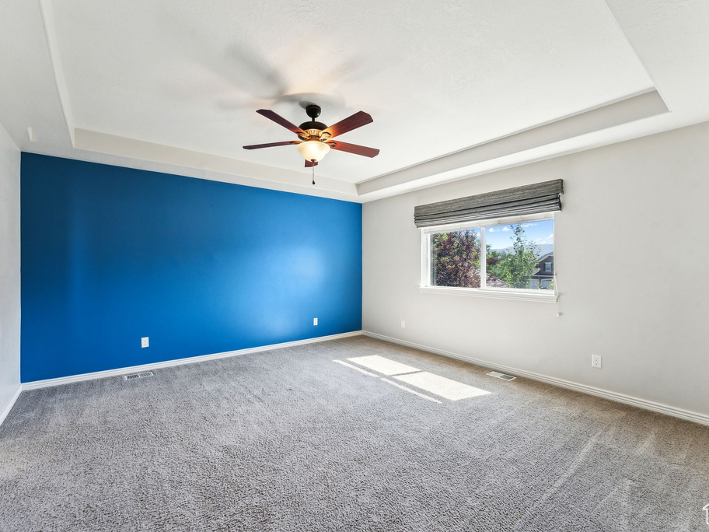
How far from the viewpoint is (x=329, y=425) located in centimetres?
259

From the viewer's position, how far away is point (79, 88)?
94.0 inches

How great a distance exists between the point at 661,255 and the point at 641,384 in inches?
44.3

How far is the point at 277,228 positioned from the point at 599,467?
4.25m

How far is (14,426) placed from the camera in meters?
2.45

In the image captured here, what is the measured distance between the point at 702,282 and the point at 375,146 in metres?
3.03

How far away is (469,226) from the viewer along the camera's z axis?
14.8 feet

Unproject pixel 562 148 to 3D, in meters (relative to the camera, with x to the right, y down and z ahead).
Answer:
(1.97, -1.12, 3.32)

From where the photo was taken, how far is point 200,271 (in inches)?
168

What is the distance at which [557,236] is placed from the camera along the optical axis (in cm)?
362

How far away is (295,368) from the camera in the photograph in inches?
158

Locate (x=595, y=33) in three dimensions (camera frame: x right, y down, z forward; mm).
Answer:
(1343, -1297, 1960)

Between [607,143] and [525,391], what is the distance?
8.01ft

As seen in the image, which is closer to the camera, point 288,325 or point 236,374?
point 236,374

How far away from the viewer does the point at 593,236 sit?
3.36 metres

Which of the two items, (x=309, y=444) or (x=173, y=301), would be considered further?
(x=173, y=301)

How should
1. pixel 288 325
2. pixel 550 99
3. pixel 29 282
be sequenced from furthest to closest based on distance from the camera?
pixel 288 325
pixel 29 282
pixel 550 99

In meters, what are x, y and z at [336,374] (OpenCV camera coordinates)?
(-0.22, 1.23, 3.82)

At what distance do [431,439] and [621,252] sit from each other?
7.96 ft

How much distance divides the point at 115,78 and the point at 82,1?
0.76 metres

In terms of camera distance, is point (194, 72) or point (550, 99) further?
point (550, 99)

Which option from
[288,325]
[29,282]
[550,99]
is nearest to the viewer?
[550,99]

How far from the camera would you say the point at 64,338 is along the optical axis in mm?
3373
